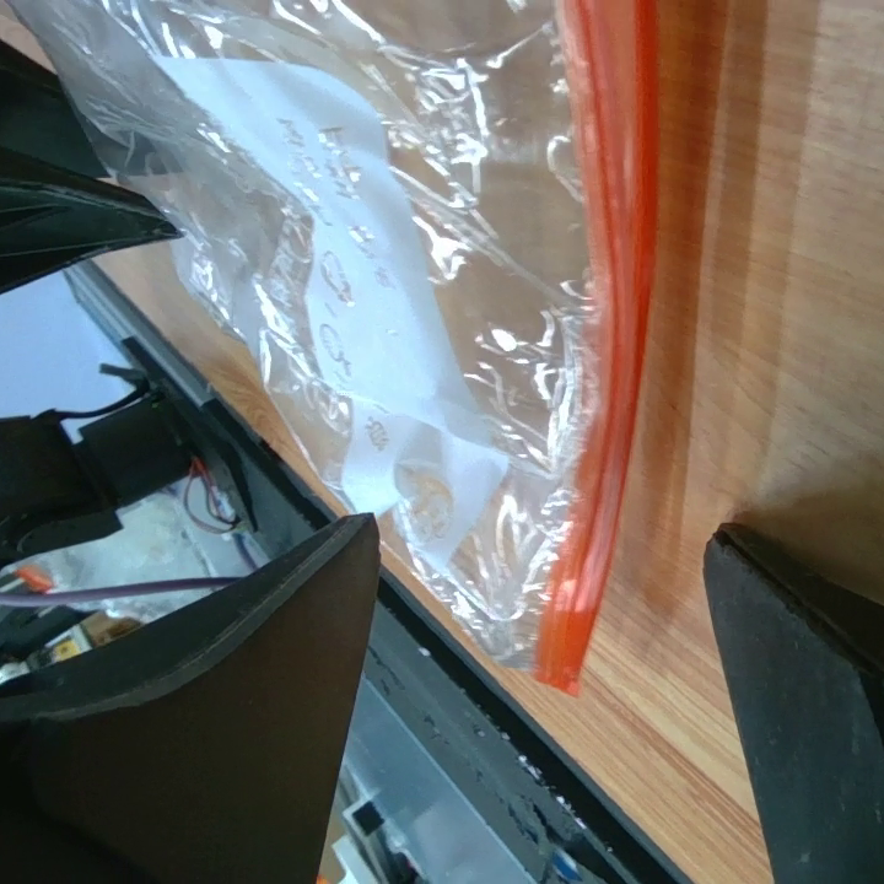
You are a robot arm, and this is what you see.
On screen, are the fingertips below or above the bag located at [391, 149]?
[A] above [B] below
B

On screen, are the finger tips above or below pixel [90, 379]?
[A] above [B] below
B

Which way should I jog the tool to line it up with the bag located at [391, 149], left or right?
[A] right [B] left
B

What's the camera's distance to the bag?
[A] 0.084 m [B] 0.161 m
B

